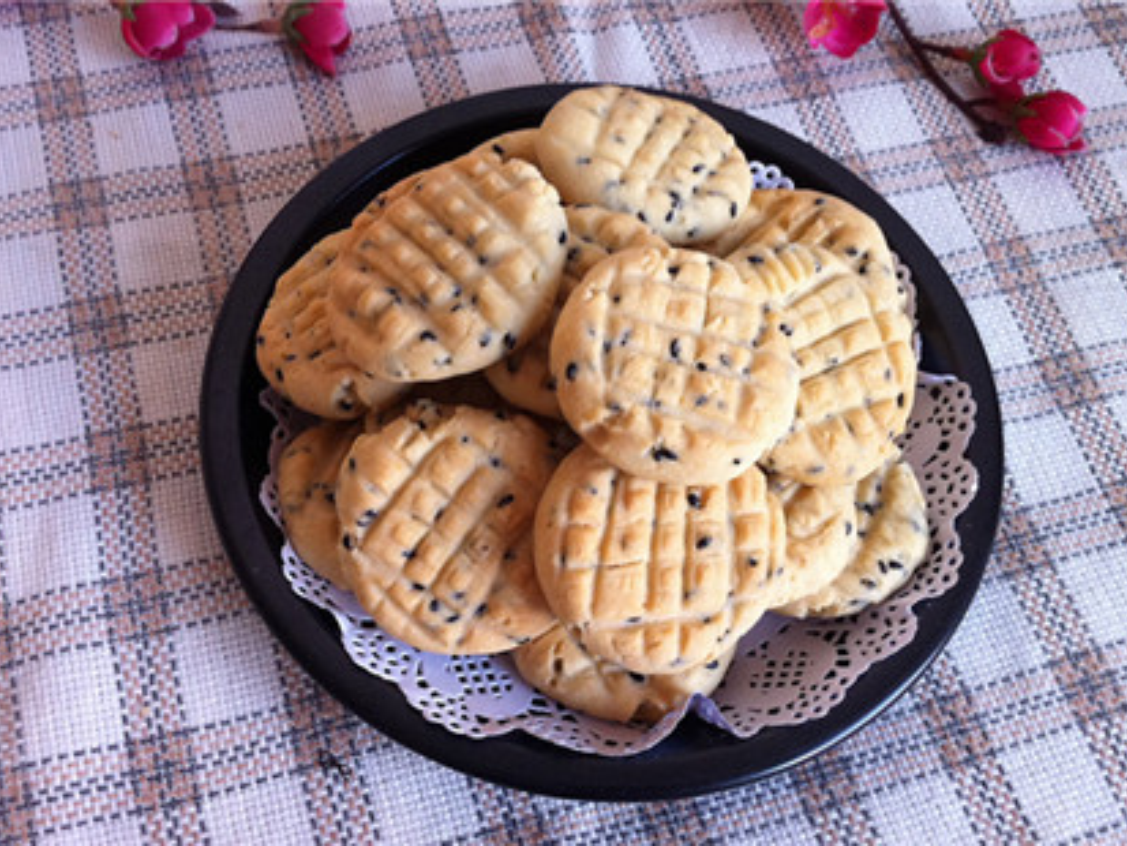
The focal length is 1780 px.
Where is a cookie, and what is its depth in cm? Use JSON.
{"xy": [656, 563], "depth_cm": 41.8}
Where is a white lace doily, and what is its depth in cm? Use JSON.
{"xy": [762, 656], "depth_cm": 45.8}
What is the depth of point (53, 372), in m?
0.511
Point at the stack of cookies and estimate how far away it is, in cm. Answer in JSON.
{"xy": [601, 405], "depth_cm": 41.2}
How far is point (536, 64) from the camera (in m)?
0.581
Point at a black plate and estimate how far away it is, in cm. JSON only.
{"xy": [522, 751], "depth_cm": 43.0}
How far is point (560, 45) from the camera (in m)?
0.585
